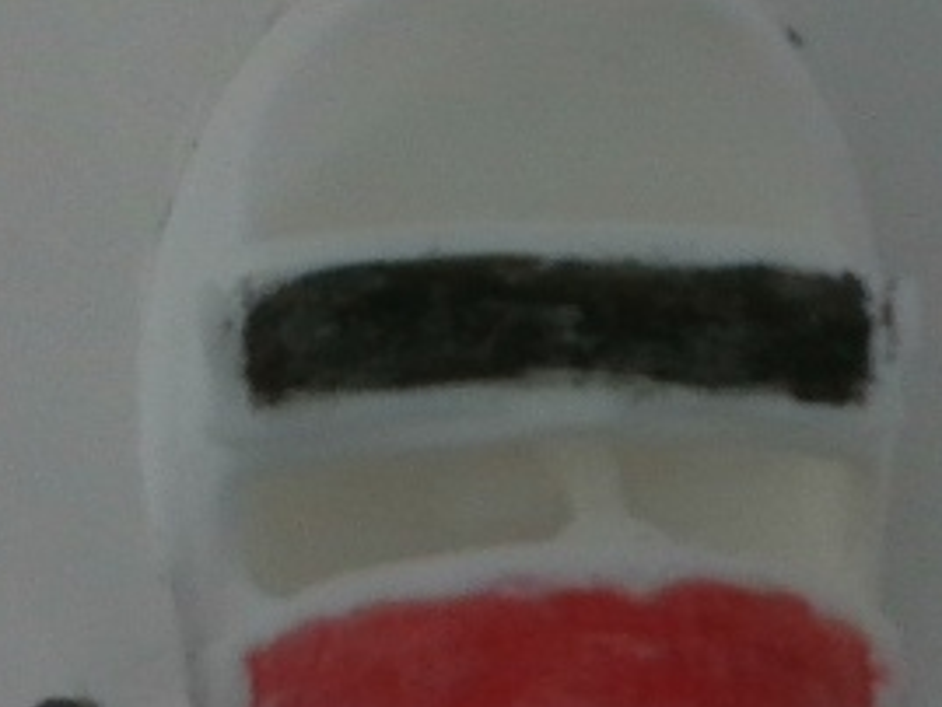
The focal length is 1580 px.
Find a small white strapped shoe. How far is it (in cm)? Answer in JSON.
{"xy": [530, 467], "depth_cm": 10.5}
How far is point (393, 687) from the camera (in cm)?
10.0
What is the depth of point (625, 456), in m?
0.11
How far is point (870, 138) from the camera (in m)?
0.14
